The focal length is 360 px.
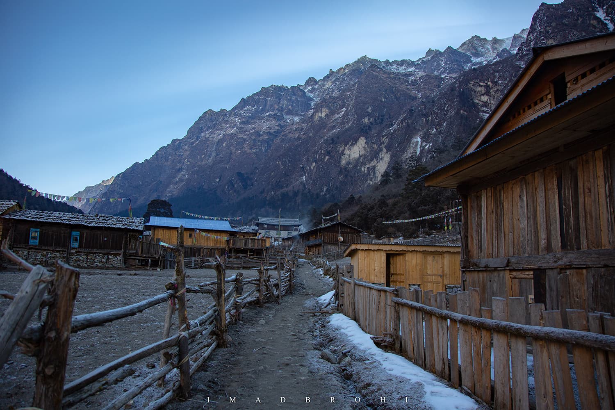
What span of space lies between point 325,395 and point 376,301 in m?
2.87

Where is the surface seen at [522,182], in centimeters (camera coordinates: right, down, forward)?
(462, -49, 780)

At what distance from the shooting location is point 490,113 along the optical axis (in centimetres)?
961

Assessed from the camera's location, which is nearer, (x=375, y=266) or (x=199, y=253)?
(x=375, y=266)

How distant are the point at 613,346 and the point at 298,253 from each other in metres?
54.6

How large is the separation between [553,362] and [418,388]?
183 cm

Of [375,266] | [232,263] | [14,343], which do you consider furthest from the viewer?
[232,263]

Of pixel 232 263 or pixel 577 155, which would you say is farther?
pixel 232 263

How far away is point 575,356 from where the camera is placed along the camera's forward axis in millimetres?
3160

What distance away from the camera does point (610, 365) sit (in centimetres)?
292

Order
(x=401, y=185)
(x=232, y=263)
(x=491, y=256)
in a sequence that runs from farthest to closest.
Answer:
1. (x=401, y=185)
2. (x=232, y=263)
3. (x=491, y=256)

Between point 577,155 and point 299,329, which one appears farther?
point 299,329

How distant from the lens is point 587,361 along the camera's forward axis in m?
3.08

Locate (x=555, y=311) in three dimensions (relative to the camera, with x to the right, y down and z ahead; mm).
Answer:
(2364, 1015, 3451)

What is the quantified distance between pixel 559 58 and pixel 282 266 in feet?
70.8

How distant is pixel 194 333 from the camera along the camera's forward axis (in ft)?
19.1

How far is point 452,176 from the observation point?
363 inches

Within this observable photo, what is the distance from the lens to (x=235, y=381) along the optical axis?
5676 millimetres

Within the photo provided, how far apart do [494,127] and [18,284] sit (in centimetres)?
1821

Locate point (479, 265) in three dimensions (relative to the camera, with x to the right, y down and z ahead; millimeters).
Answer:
(4169, 1462, 8750)

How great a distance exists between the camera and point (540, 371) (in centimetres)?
346

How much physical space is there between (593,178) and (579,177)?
29cm

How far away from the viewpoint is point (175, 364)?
16.1ft
